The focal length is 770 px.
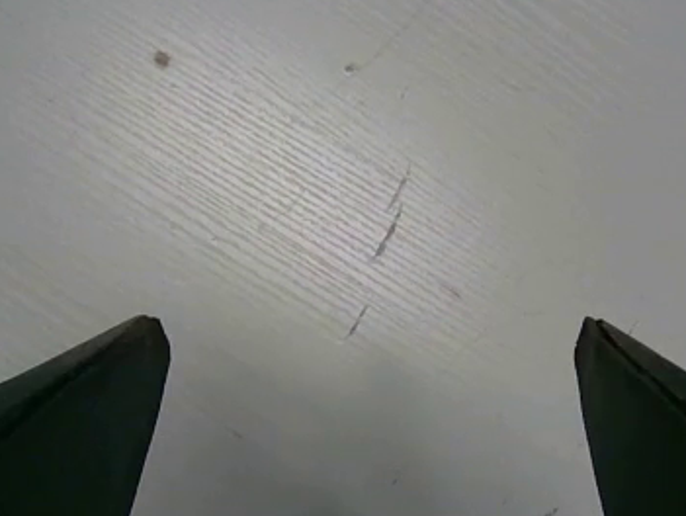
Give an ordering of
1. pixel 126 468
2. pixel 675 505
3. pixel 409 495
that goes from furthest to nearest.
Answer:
1. pixel 409 495
2. pixel 126 468
3. pixel 675 505

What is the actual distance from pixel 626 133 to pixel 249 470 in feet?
0.666

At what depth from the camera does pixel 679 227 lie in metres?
0.309

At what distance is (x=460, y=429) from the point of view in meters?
0.299

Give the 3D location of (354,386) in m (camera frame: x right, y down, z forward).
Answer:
(0.005, 0.050, 0.299)

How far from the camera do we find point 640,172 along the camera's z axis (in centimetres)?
30.9

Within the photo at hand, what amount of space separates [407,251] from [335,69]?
0.256ft

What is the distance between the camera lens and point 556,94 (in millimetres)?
310

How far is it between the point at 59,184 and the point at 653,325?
241 mm

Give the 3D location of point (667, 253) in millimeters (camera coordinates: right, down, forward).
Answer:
(135, -2, 308)

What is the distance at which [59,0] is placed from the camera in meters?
0.303

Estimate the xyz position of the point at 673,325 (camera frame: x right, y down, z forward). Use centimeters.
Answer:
(13.6, 2.8, 30.6)

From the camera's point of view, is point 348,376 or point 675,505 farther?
point 348,376

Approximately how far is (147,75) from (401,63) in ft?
0.327

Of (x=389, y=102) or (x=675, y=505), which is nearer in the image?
(x=675, y=505)

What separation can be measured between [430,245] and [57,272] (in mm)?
143

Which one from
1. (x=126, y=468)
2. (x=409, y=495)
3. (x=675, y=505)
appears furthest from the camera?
(x=409, y=495)

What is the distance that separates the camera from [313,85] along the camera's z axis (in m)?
0.306

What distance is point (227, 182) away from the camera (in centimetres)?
30.2

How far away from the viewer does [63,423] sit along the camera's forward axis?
0.356ft

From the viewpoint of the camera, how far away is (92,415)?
11.8cm

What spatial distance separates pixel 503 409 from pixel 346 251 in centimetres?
8.8
